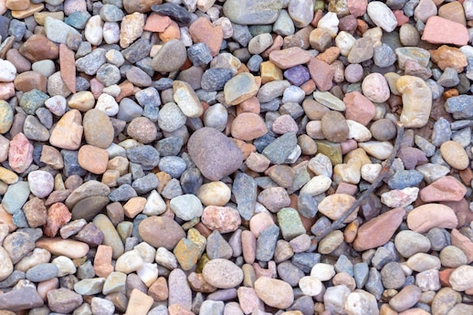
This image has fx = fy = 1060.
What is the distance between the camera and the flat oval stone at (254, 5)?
Roughly 0.743 m from the viewpoint.
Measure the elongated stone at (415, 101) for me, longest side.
Best guess, 0.035 m.
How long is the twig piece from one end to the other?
close to 0.094 m
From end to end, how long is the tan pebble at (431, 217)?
around 0.032 m
